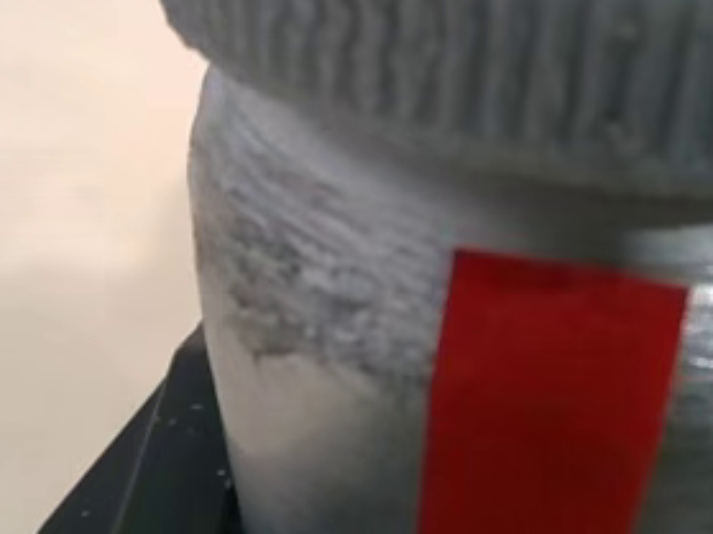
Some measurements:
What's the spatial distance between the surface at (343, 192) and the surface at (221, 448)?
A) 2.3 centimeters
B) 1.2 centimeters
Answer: A
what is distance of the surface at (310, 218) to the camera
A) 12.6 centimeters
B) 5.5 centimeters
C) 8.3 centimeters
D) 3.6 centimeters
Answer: B
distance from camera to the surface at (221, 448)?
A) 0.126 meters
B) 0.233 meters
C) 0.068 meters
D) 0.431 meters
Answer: C
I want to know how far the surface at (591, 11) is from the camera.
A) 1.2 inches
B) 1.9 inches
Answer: B
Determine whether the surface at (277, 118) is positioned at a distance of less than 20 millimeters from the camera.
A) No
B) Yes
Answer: A
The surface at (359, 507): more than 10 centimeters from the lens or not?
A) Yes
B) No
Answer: B
